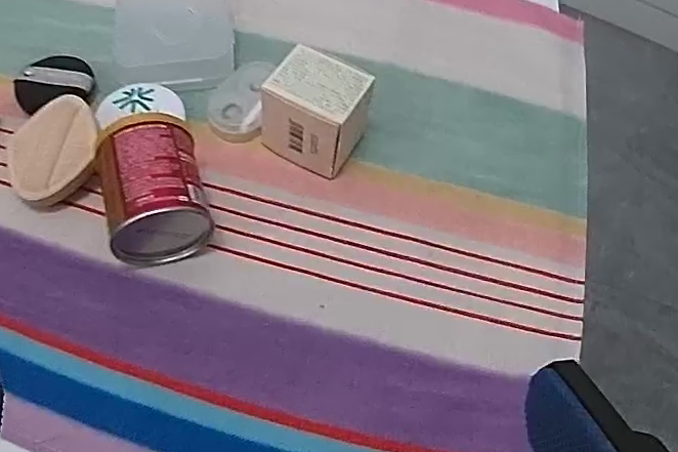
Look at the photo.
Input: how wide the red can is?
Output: roughly 50mm
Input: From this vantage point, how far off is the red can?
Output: roughly 300mm
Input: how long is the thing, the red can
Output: roughly 80mm
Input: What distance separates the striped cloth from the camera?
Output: roughly 305mm
